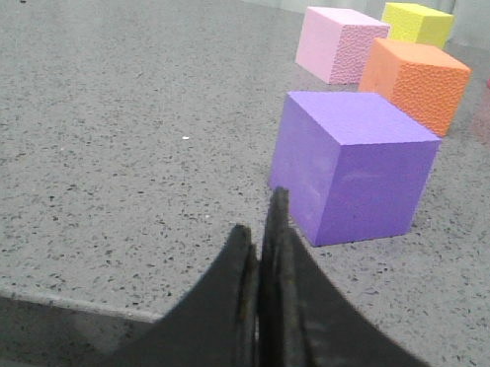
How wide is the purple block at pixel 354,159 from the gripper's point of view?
Side to side, the width of the purple block at pixel 354,159 is about 3.3 inches.
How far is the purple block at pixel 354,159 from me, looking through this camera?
The picture puts the purple block at pixel 354,159 at a depth of 8.8 inches.
